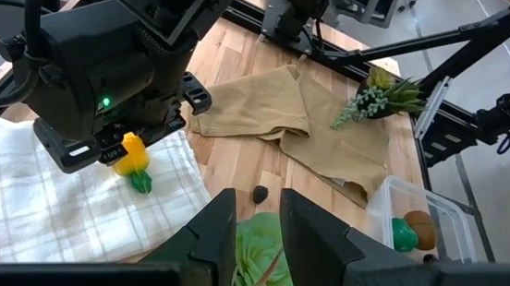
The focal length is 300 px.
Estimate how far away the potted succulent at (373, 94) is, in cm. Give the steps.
Actual size ≈ 9.9 cm
Edge pixels: (369, 72), (379, 117)
Size in pixels = √((379 − 369)² + (117 − 72)²) = 46 px
Distance = focal length × actual size ÷ size in pixels = 300 × 9.9 ÷ 46 = 64.6 cm
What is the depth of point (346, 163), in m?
0.562
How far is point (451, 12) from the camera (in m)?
3.923
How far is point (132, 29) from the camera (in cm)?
19.4
